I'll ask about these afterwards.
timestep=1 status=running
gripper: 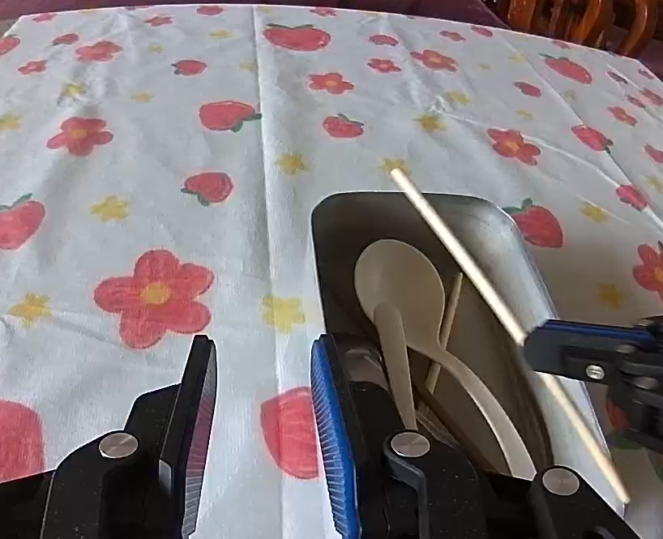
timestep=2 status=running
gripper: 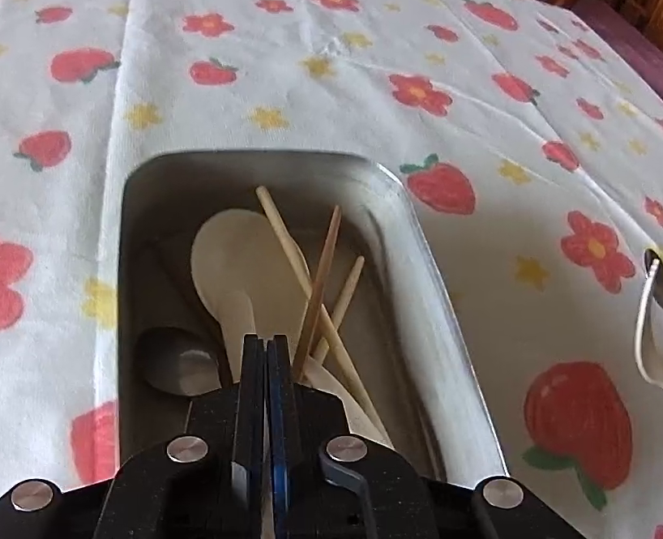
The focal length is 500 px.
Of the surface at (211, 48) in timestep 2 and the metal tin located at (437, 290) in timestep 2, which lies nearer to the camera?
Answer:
metal tin located at (437, 290) in timestep 2
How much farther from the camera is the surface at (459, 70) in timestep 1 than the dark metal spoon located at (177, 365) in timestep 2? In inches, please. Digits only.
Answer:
13.1
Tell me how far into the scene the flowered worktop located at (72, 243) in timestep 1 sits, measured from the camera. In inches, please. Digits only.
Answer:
11.4
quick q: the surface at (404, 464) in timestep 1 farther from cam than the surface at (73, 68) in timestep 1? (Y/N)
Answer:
N.
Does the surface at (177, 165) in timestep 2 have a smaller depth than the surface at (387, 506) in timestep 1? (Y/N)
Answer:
N.
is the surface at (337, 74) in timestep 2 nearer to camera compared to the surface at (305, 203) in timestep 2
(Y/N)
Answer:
N.
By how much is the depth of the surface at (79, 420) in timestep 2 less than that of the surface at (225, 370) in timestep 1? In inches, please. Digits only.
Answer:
2.9
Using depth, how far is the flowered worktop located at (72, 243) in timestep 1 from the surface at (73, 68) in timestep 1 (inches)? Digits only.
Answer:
10.4
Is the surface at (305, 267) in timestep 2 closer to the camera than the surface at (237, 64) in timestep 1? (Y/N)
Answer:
Y.
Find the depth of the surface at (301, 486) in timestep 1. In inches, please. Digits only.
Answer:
8.6
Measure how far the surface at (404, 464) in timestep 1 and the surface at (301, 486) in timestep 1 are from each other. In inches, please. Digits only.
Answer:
6.2
